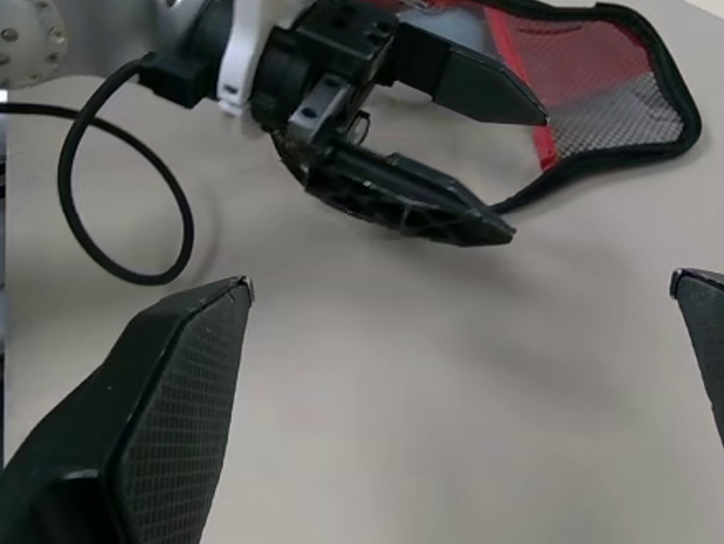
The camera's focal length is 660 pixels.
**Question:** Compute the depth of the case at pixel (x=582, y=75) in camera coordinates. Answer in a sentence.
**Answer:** It's about 15.8 inches away.

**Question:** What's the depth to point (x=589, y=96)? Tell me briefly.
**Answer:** Maybe 15.4 inches.

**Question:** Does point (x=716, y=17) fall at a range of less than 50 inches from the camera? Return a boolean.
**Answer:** true

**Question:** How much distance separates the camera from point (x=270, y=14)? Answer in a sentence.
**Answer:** It's roughly 9.0 inches from the lens.

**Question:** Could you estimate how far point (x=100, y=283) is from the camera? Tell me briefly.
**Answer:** Somewhere near 12.4 inches.

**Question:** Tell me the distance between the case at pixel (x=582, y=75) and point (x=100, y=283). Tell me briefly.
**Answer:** Roughly 12.1 inches in a straight line.

